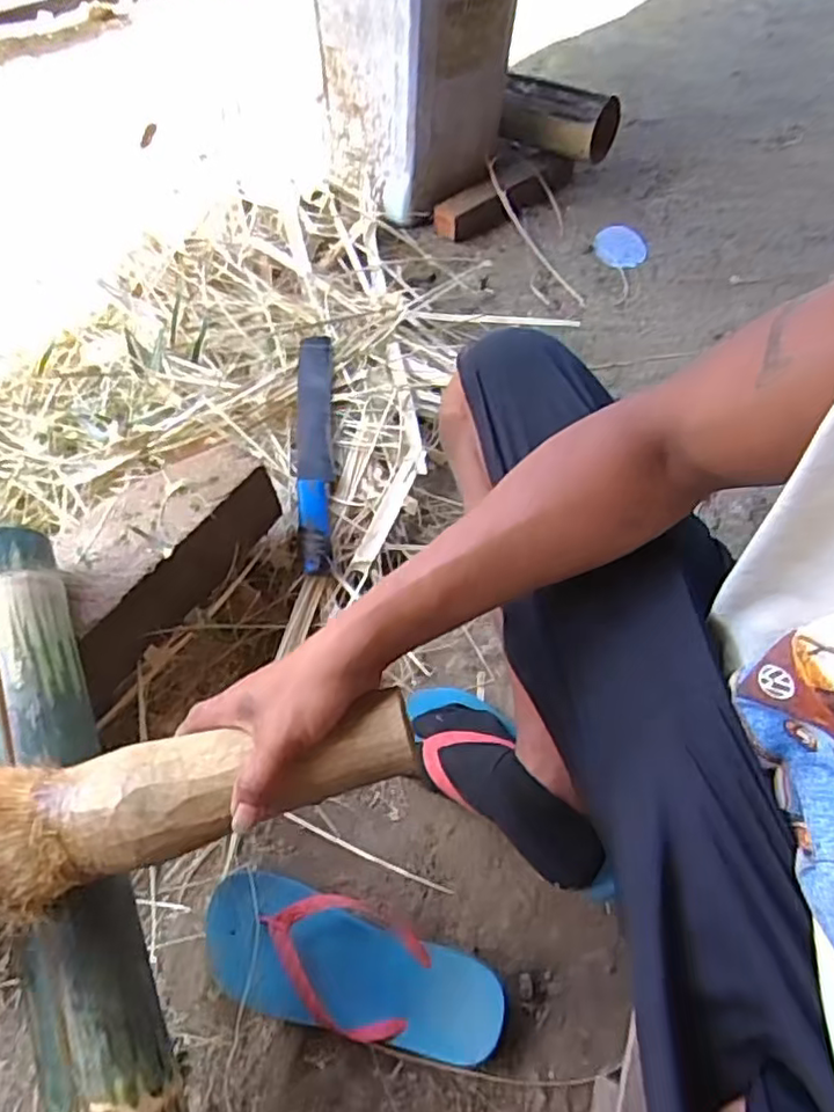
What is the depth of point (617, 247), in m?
1.234
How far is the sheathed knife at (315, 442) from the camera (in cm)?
90.1
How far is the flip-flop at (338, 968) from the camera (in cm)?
62.8
